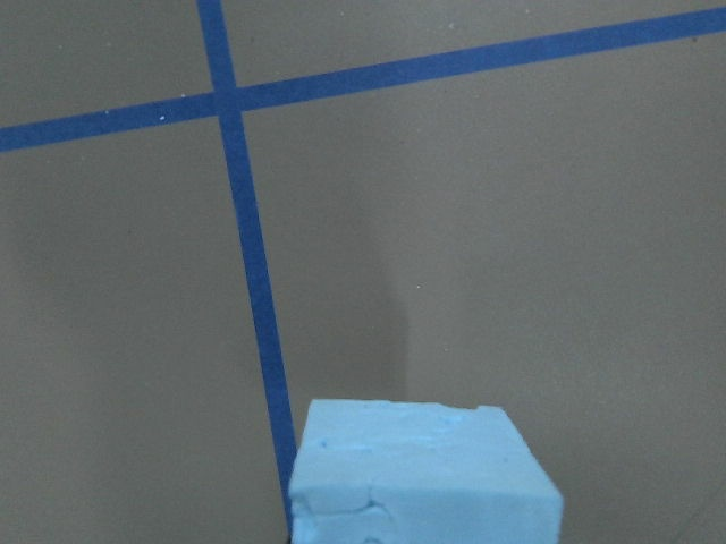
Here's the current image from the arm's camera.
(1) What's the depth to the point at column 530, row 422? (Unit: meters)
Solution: It's roughly 0.231 meters from the lens.
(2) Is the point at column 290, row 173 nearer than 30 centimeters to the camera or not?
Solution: yes
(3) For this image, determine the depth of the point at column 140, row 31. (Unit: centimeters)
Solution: Roughly 22.1 centimeters from the viewpoint.
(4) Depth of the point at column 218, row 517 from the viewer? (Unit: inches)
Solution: It's roughly 9.3 inches from the lens.
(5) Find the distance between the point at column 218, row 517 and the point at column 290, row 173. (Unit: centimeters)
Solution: Looks like 15.7 centimeters.
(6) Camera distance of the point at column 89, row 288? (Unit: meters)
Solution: The camera is 0.229 meters from the point at column 89, row 288.
